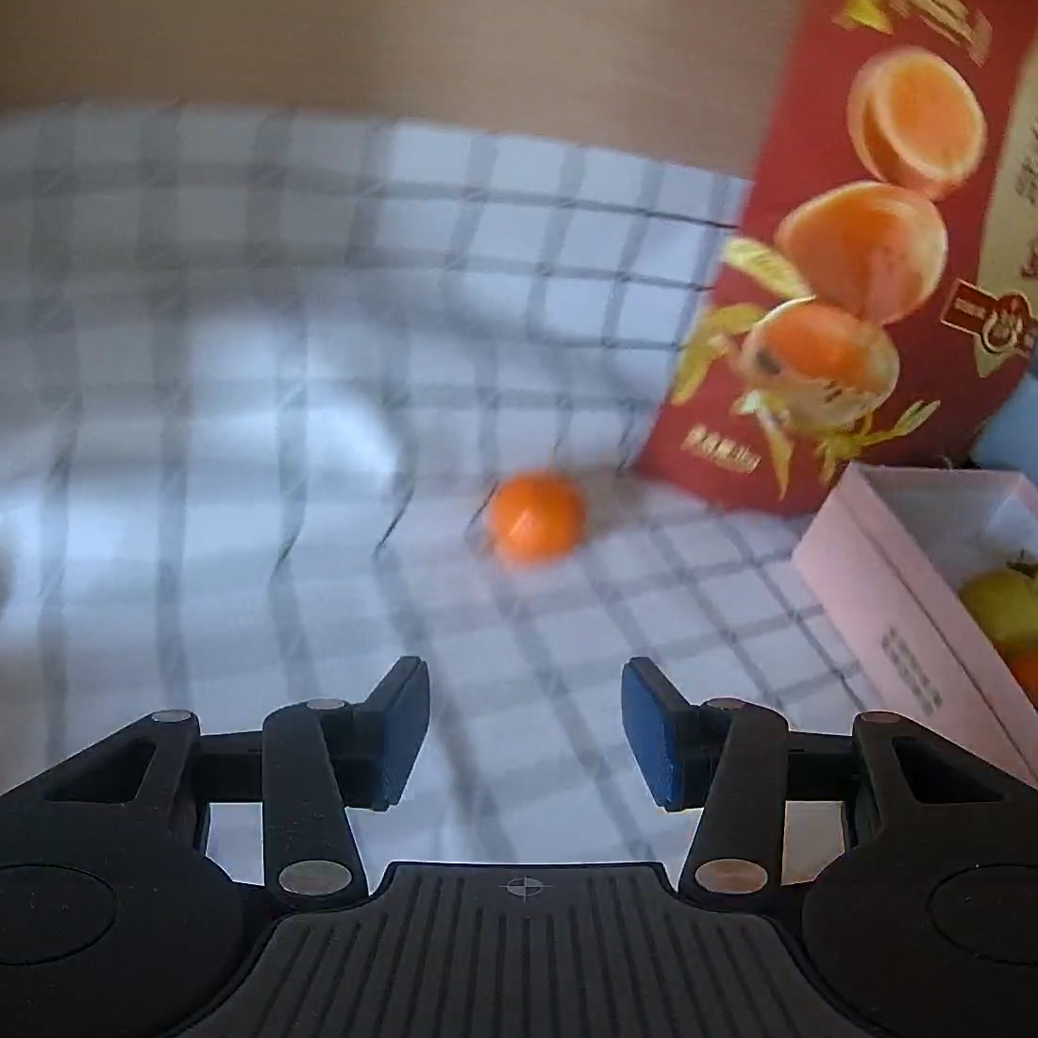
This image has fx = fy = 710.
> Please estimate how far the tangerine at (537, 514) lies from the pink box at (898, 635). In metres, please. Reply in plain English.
The straight-line distance between the tangerine at (537, 514) and the pink box at (898, 635) is 0.181 m.
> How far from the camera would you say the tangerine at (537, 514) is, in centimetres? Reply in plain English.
The distance from the camera to the tangerine at (537, 514) is 29.8 cm.
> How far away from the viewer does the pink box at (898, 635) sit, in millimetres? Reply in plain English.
The pink box at (898, 635) sits 295 mm from the camera.
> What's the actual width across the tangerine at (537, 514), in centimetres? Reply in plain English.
The width across the tangerine at (537, 514) works out to 4.4 cm.
